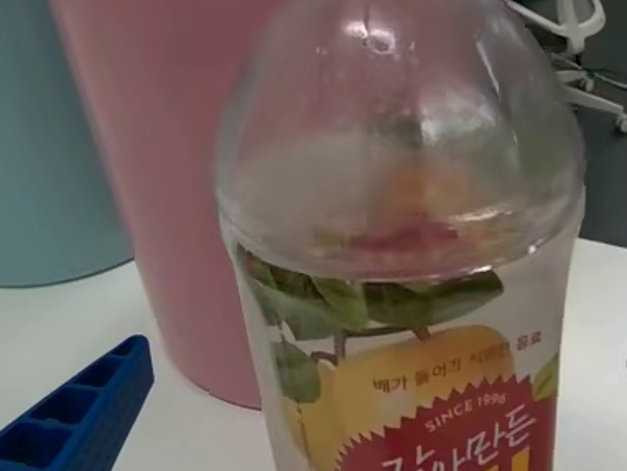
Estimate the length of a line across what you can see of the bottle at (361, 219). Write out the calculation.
True size ~ 6.0 cm
Edges: (221, 219), (578, 219)
Size in pixels = 578 - 221 = 357 px
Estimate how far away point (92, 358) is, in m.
0.28
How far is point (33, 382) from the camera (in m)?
0.28
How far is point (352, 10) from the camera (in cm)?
9.4
